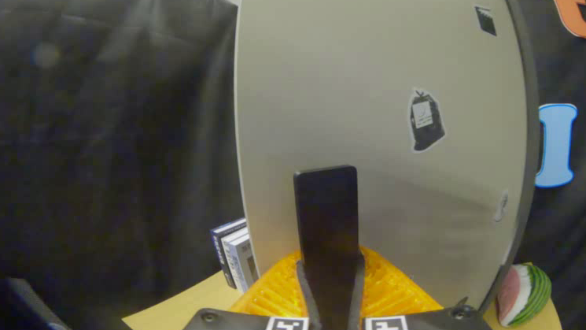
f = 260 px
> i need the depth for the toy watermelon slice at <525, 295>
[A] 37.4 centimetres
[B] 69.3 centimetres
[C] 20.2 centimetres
A
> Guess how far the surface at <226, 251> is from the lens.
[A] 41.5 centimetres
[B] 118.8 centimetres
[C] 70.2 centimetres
C
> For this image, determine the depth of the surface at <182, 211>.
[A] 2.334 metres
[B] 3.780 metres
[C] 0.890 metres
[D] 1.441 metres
C
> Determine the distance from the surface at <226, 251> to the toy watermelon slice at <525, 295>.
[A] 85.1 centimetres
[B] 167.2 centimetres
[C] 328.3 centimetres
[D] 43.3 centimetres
A
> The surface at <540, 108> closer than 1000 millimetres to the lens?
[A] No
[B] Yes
B
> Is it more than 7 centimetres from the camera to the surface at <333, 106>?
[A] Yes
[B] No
A
